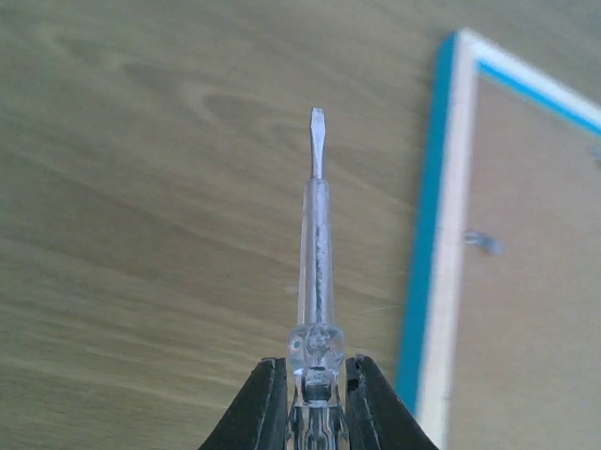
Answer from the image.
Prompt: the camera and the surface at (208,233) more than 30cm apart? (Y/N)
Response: N.

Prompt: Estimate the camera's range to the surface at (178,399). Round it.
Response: Roughly 16cm.

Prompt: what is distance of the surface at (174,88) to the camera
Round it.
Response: Roughly 20cm.

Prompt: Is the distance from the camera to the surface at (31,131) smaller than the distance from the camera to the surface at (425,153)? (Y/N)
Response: Y.

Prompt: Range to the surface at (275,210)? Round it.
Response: Roughly 20cm.

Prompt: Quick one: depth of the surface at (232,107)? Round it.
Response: Roughly 21cm.

